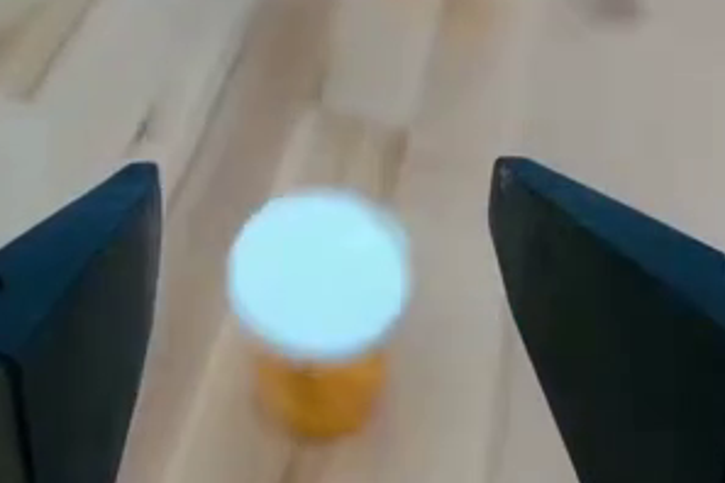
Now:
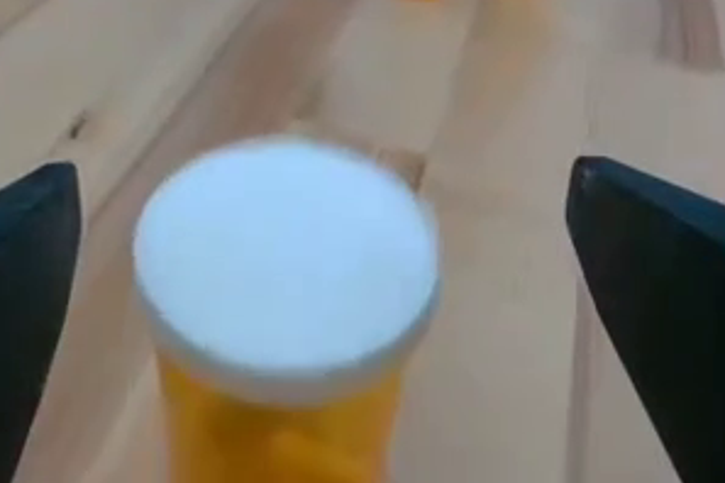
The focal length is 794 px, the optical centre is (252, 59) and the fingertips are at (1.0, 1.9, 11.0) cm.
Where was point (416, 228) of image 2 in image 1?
[391, 254]
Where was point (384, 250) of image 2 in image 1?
[371, 270]
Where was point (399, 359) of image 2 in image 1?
[384, 340]
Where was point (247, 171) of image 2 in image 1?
[288, 218]
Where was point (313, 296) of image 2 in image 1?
[332, 304]
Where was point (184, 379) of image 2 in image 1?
[258, 348]
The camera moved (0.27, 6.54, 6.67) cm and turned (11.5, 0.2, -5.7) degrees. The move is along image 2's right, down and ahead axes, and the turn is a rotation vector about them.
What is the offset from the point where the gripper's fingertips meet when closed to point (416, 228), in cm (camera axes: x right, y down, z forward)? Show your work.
Same point in image 1: (391, 254)
Lens distortion: small
With the camera's turn undone = (391, 254) rotated by (-11.5, -0.2, 5.7) degrees = (369, 448)
Parallax in y = 448 − 228 = 220 px
Pixels from centre = 448 − 59 = 389 px
Depth = (focal length × move down − pixels from centre × move ahead) ÷ parallax = (794 × 6.54 − 389 × 6.67) ÷ 220 = (5192.76 − 2594.63) ÷ 220 = 2598.13 ÷ 220 = 11.8 cm
Right of the camera = (x − centre x) × depth ÷ focal length = (416 − 252) × 11.8 ÷ 794 = 2.4 cm
Down from the camera = (y − centre y) × depth ÷ focal length = (228 − 59) × 11.8 ÷ 794 = 2.5 cm
Offset = (right, down, depth) − fingertips = (2.4, 2.5, 11.8) − (1.0, 1.9, 11.0) = (1.4, 0.6, 0.8) cm
Between the fingers? maybe
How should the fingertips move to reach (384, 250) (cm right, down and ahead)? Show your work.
Same point in image 1: (371, 270)
Lens distortion: small
With the camera's turn undone = (371, 270) rotated by (-11.5, -0.2, 5.7) degrees = (346, 464)
Parallax in y = 464 − 250 = 214 px
Pixels from centre = 464 − 59 = 405 px
Depth = (focal length × move down − pixels from centre × move ahead) ÷ parallax = (794 × 6.54 − 405 × 6.67) ÷ 214 = (5192.76 − 2701.35) ÷ 214 = 2491.41 ÷ 214 = 11.6 cm
Right of the camera = (x − centre x) × depth ÷ focal length = (384 − 252) × 11.6 ÷ 794 = 1.9 cm
Down from the camera = (y − centre y) × depth ÷ focal length = (250 − 59) × 11.6 ÷ 794 = 2.8 cm
Offset = (right, down, depth) − fingertips = (1.9, 2.8, 11.6) − (1.0, 1.9, 11.0) = (0.9, 0.9, 0.6) cm
Between the fingers? maybe
